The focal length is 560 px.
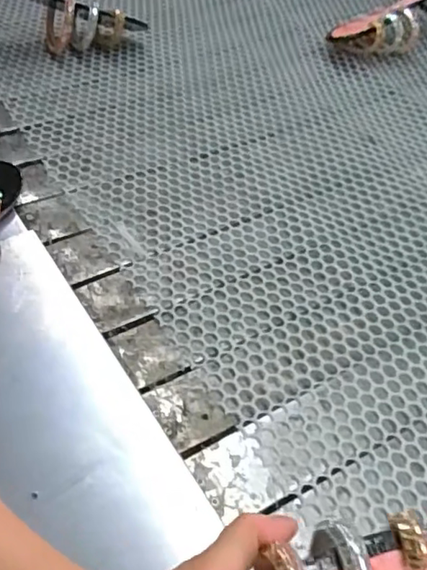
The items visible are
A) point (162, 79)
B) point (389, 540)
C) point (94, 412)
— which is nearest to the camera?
point (389, 540)

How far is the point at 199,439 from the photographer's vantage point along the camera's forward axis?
469 mm

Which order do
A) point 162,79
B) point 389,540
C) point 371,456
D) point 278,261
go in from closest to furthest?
point 389,540 < point 371,456 < point 278,261 < point 162,79

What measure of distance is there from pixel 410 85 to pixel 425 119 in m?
0.083

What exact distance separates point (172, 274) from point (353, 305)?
7.17 inches

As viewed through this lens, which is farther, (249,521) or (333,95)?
(333,95)

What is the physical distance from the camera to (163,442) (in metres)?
0.442

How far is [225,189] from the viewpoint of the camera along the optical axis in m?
0.685

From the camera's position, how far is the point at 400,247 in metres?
0.661

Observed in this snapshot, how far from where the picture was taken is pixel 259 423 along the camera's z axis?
486 millimetres

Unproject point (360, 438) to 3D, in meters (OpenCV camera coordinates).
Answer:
(0.117, 0.128, 0.497)

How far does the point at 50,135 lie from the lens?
685 mm

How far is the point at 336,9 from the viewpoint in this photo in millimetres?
1087

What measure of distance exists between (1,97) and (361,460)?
0.601 meters

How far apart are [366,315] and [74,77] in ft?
1.687

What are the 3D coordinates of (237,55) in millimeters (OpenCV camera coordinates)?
(31, -361, 900)

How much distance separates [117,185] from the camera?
647 mm

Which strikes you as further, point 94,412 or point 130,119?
point 130,119

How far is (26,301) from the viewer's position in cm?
49.1

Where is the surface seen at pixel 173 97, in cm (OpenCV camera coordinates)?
(-6.1, -26.4, 78.9)

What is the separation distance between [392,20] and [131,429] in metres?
0.746

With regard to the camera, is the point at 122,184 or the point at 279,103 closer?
the point at 122,184

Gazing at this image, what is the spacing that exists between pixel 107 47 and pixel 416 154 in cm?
45.7
